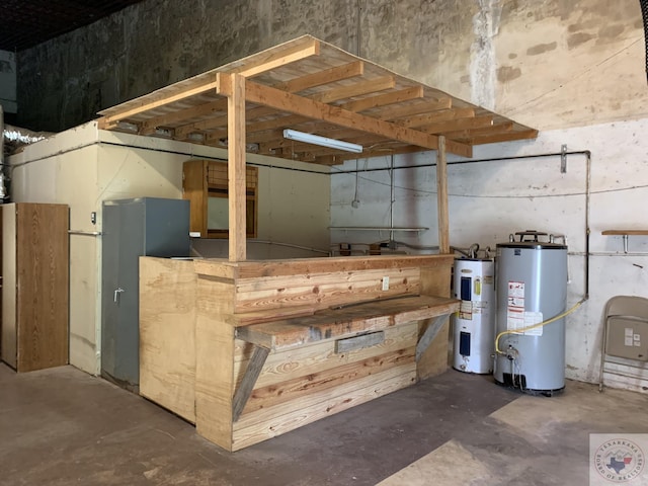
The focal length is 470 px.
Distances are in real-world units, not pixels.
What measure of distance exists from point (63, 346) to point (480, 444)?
4.13 meters

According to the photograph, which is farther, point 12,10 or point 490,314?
point 12,10

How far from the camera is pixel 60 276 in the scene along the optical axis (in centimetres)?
486

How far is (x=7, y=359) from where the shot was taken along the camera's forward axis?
4.77 m

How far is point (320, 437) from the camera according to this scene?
10.5 feet

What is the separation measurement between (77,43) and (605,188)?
9731mm

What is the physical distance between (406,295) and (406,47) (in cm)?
314

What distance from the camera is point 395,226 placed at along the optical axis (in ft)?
19.8

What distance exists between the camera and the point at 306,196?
6547 mm

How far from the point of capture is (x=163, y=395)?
12.0 ft

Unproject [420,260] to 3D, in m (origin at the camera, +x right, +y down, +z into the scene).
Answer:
(0.90, 0.16, 4.34)

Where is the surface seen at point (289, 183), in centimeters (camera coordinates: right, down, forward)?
(-47, -80, 633)

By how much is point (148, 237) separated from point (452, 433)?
2810 millimetres

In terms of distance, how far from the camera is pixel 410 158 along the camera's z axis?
5906 mm

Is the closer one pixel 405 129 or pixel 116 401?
pixel 116 401

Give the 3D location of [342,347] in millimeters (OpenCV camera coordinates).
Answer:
(132, 736, 3285)

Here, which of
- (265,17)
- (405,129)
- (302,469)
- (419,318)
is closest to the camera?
(302,469)

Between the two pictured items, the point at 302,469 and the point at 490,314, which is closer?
the point at 302,469

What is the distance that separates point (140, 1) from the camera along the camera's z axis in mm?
8422

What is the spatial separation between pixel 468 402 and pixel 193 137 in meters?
3.81

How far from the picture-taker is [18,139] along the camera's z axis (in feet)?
19.5

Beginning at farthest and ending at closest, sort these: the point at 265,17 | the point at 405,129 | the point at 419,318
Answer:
the point at 265,17 → the point at 405,129 → the point at 419,318

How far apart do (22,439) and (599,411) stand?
4246 millimetres
